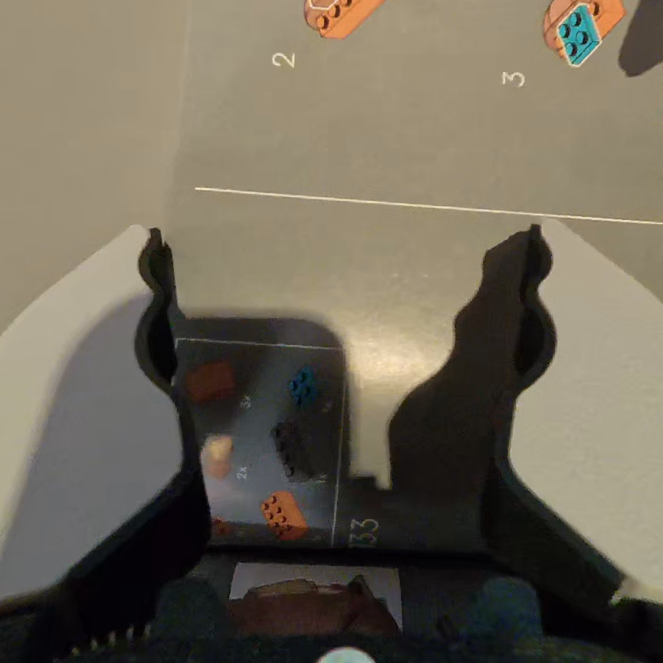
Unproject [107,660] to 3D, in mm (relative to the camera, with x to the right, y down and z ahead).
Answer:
(-18, 27, 56)

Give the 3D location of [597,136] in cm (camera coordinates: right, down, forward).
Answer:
(6.9, -5.2, 15.2)

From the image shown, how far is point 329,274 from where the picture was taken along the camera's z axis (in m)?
0.154

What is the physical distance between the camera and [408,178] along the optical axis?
15.2cm

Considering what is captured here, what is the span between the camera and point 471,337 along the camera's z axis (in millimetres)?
156

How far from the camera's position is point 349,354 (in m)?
0.156

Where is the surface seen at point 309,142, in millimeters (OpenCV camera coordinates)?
(-5, -49, 152)

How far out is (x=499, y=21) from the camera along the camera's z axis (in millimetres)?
149

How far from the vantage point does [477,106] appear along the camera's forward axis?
151 mm

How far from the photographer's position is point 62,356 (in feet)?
0.300

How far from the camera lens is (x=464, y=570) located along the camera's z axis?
0.159 m

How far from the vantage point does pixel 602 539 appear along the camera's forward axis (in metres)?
0.067
